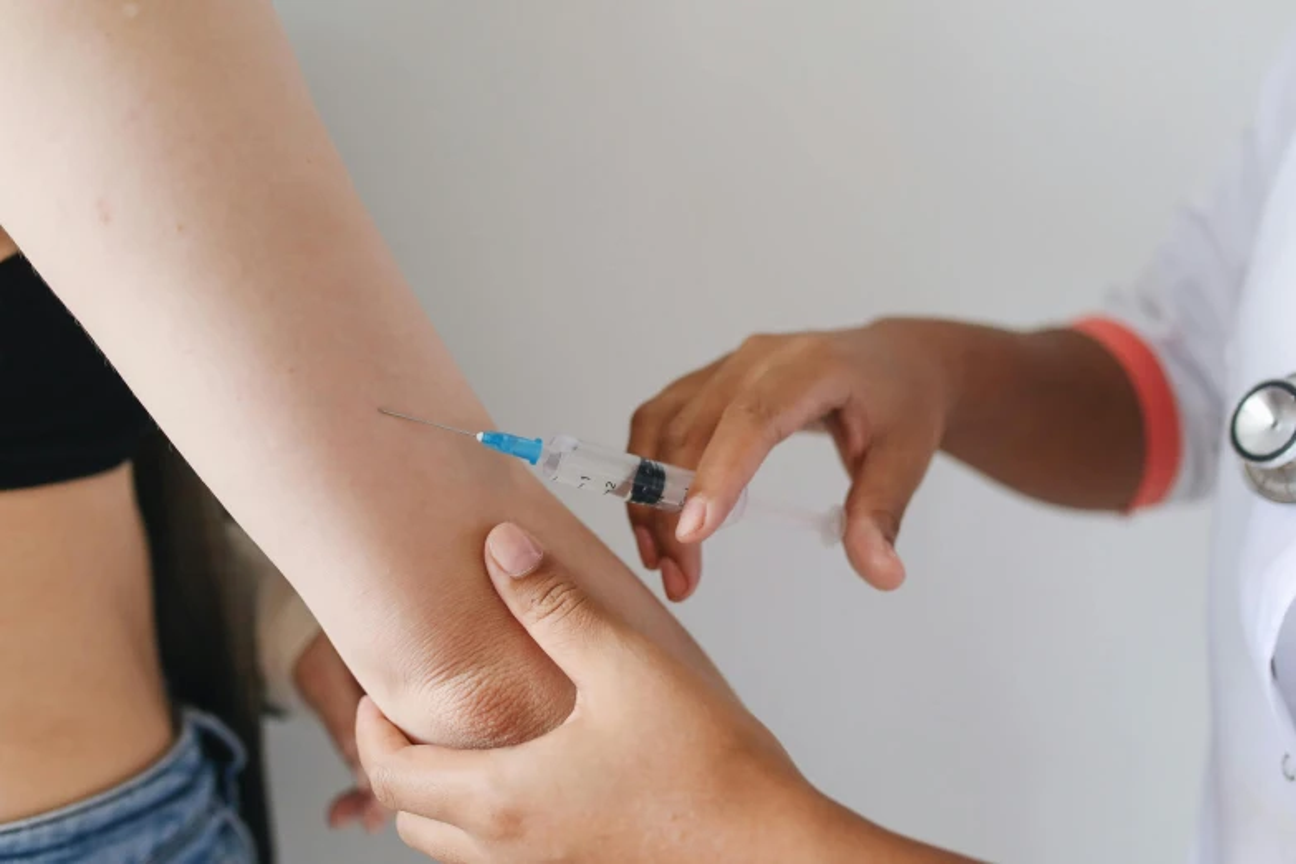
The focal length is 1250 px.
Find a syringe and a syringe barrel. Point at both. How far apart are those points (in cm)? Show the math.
Syringe: pixel (633, 479), depth ≈ 34.5 cm
Syringe barrel: pixel (614, 474), depth ≈ 34.3 cm
Offset in the image plane ≈ 0.5 cm
Depth offset = 34.5 − 34.3 = 0.2 cm
Total distance = √(offset in the image plane² + depth offset²) = √(0.5² + 0.2²) = 0.5 cm
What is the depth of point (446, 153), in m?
0.498
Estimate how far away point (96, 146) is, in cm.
27.3
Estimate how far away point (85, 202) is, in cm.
27.5
